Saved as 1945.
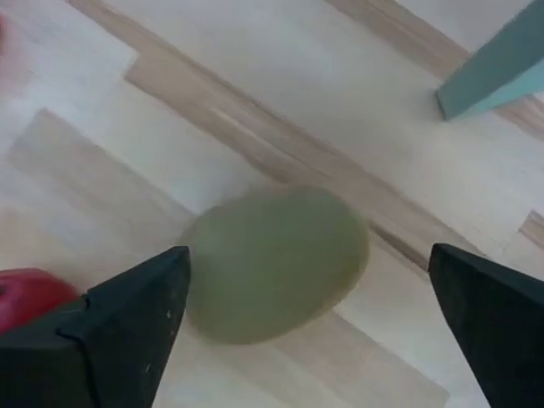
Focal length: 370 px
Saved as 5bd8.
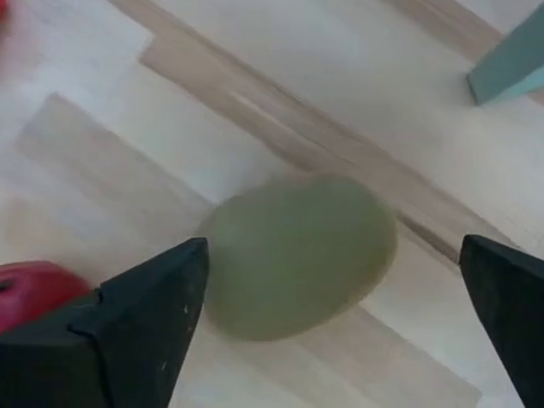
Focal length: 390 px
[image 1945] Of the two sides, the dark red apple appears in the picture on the left.
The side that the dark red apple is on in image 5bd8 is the left.
